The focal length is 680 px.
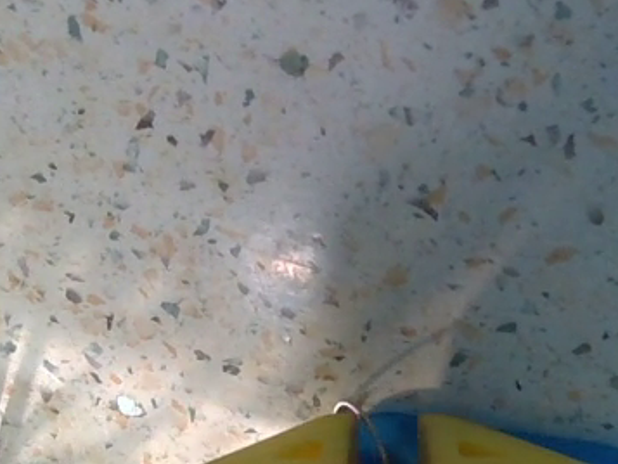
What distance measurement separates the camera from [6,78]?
9.8 centimetres

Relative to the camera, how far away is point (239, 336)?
10.1 centimetres

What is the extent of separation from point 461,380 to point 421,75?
0.137ft

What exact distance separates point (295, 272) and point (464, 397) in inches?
1.15

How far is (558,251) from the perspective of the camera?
8.2cm

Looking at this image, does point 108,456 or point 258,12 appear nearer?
point 258,12

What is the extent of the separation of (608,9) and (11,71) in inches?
3.11

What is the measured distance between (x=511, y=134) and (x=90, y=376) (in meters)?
0.076

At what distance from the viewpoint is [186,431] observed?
0.364 ft

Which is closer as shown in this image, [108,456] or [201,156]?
[201,156]

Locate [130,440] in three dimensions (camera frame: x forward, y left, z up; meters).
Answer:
(0.115, 0.029, -0.034)

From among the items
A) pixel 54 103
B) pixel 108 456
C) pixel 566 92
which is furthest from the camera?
pixel 108 456

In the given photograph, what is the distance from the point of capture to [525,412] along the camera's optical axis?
91 millimetres

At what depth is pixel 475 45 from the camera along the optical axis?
0.251ft

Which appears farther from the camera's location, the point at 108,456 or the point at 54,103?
the point at 108,456

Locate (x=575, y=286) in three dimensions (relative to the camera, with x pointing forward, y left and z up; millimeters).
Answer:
(83, -34, -7)

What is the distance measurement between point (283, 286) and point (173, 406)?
30mm

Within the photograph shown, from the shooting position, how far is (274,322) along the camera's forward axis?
99 mm

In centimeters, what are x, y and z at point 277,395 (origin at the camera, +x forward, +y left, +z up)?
(10.3, 0.4, -2.4)

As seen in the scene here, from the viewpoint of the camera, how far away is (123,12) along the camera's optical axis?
0.089 m

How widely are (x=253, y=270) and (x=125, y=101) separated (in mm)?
29

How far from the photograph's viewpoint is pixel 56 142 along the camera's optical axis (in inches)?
3.91

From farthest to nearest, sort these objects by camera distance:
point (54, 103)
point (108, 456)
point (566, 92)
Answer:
point (108, 456) > point (54, 103) > point (566, 92)
